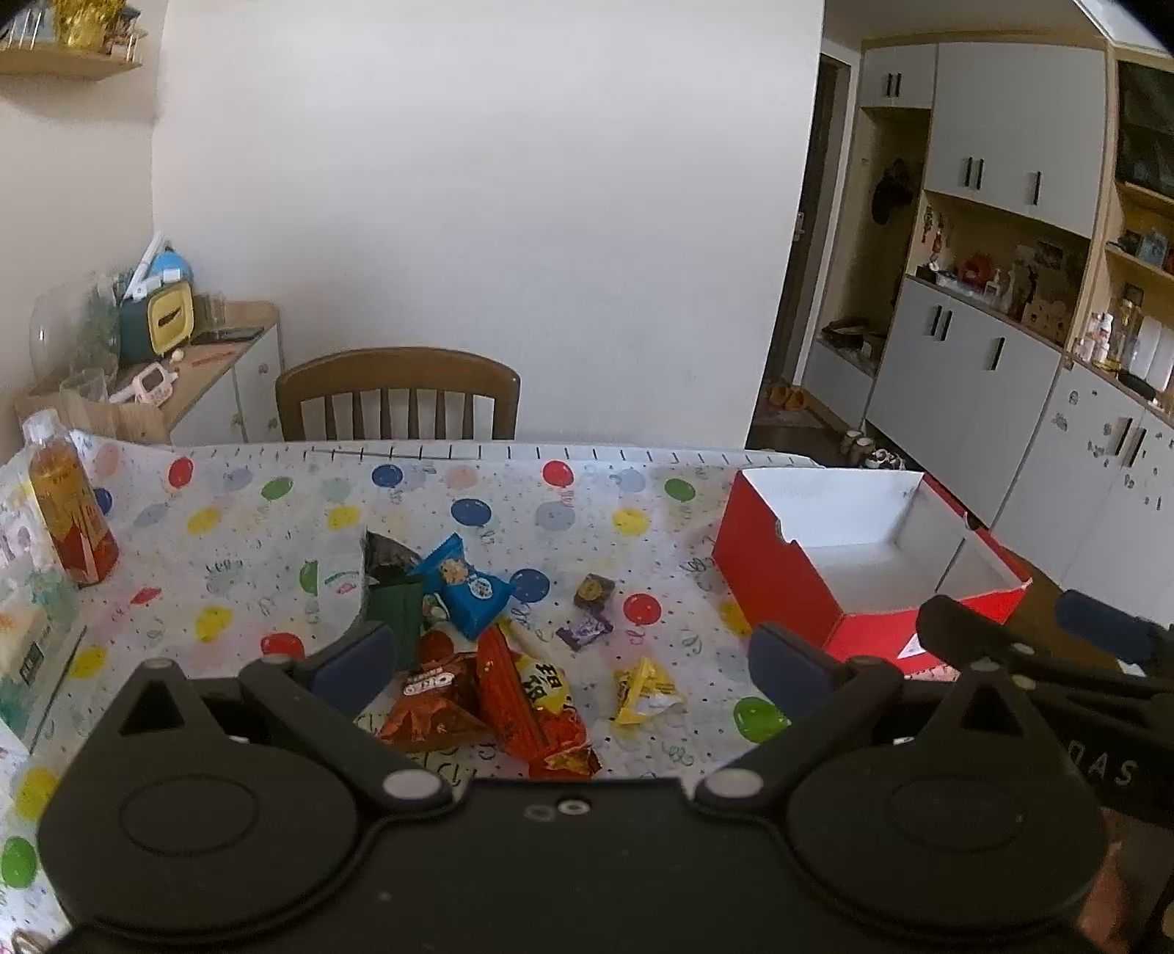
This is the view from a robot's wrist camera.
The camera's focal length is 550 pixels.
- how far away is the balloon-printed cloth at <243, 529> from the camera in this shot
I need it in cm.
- 52 cm
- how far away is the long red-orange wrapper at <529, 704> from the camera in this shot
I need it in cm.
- 31 cm
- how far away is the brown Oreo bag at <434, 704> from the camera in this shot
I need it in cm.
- 32 cm
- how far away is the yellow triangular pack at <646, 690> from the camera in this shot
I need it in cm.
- 38 cm
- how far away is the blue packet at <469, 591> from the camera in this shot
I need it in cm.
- 45 cm
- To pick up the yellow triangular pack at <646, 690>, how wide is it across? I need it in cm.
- 4 cm
